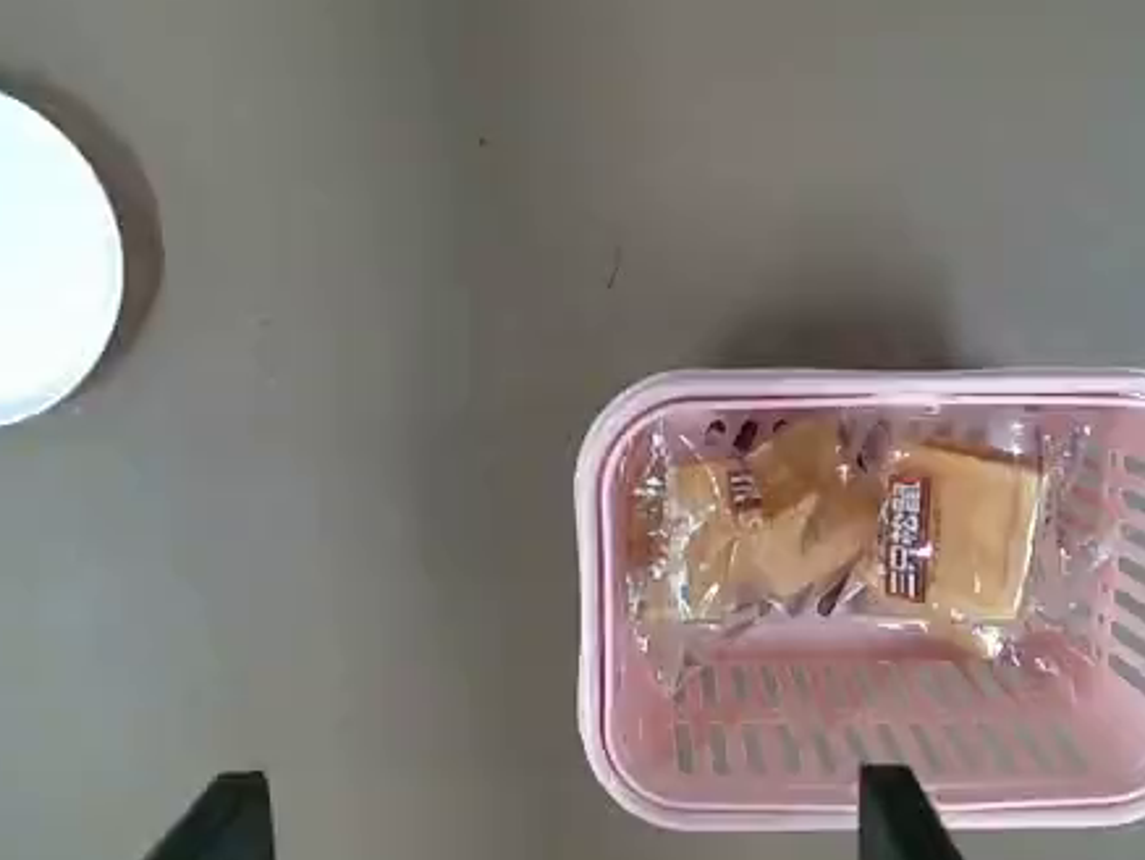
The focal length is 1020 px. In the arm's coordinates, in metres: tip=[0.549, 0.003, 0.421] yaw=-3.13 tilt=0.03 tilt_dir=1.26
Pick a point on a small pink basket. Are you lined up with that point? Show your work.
Small pink basket: at (910, 599)
Going straight down, the gripper lands at: (616, 461)
Gap right in the picture: about 0.134 m
Gap up in the picture: about -0.074 m
Picture right, in the arm's axes = (cos(yaw), sin(yaw)) = (cos(-3.13), sin(-3.13)) = (-1.000, -0.012)
Picture up, in the arm's axes = (-sin(yaw), cos(yaw)) = (0.012, -1.000)
Move = gap right * picture right + gap up * picture up = 0.134 * (-1.000, -0.012) + (-0.074) * (0.012, -1.000) = (-0.135, 0.072) m
New position = tip + move = (0.549, 0.003) + (-0.135, 0.072) = (0.414, 0.075) m
Distance to move = sqrt((-0.135)^2 + 0.072^2) = 0.153 m
Lined up (within 0.02 m)? 0.153 >= 0.02, so no
